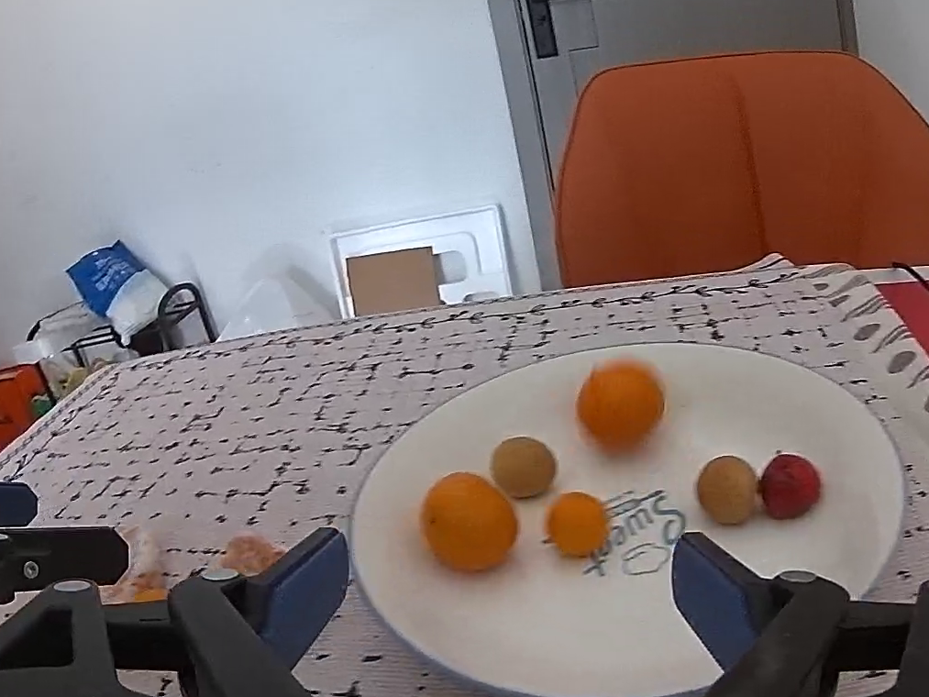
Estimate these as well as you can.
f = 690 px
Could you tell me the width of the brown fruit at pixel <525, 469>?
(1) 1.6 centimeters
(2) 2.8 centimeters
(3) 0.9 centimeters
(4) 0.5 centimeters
(2)
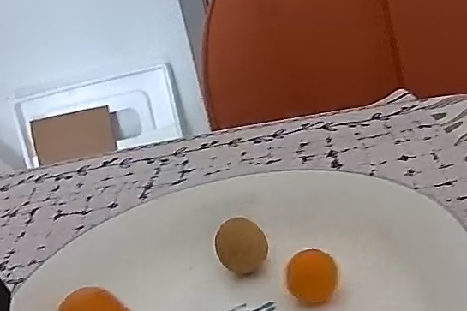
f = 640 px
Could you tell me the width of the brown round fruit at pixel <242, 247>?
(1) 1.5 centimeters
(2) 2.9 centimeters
(2)
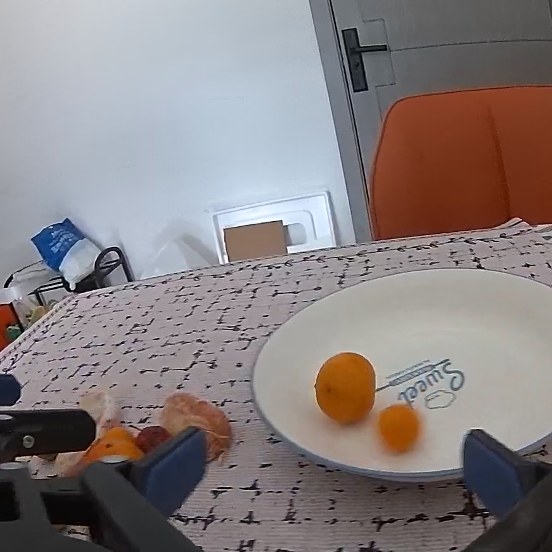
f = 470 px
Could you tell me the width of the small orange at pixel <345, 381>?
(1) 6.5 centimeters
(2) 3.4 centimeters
(2)
